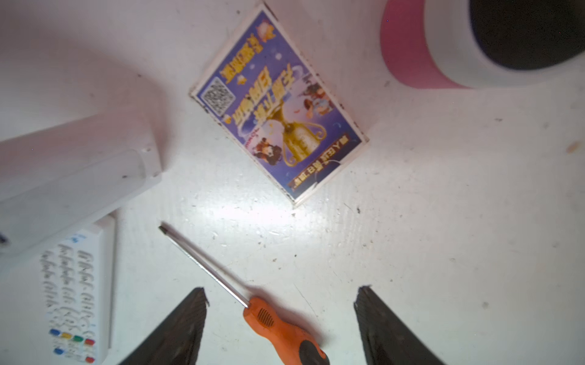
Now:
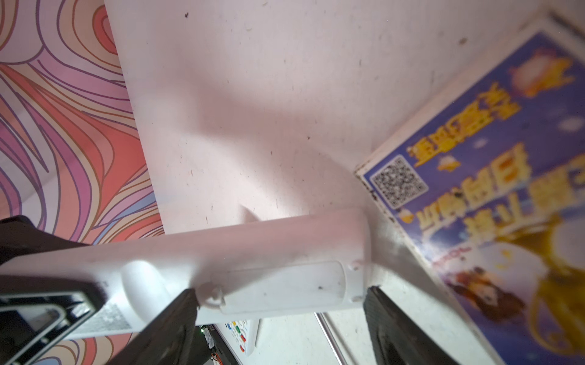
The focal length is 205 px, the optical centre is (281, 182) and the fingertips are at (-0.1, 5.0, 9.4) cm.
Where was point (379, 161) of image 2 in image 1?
[205, 82]
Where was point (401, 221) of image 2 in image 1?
[225, 123]
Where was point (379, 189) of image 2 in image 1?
[208, 103]
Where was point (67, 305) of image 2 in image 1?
out of view
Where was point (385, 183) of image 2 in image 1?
[211, 99]
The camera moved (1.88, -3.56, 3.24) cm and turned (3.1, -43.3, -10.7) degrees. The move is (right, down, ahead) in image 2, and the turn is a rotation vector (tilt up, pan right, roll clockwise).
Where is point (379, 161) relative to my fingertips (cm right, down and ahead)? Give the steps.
In image 1: (205, 82)
Lens distortion: small, but non-square pixels can throw off triangulation
Depth by eye: about 7.5 cm
Right of the camera = (x - centre x) * depth / focal length = (379 - 281) * 7.5 / 205 = 3.6 cm
Down from the camera = (y - centre y) * depth / focal length = (161 - 182) * 7.5 / 205 = -0.8 cm
From the fingertips = (right, down, depth) - fingertips = (3.6, -0.8, 7.5) - (-0.1, 5.0, 9.4) = (3.7, -5.8, -1.9) cm
Between the fingers? no
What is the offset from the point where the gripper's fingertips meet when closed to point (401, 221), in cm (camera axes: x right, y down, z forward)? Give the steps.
In image 1: (225, 123)
Lens distortion: small, but non-square pixels can throw off triangulation
Depth by eye: about 7.5 cm
Right of the camera = (x - centre x) * depth / focal length = (401 - 281) * 7.5 / 205 = 4.4 cm
Down from the camera = (y - centre y) * depth / focal length = (221 - 182) * 7.5 / 205 = 1.4 cm
From the fingertips = (right, down, depth) - fingertips = (4.4, 1.4, 7.5) - (-0.1, 5.0, 9.4) = (4.5, -3.6, -1.9) cm
Between the fingers? no
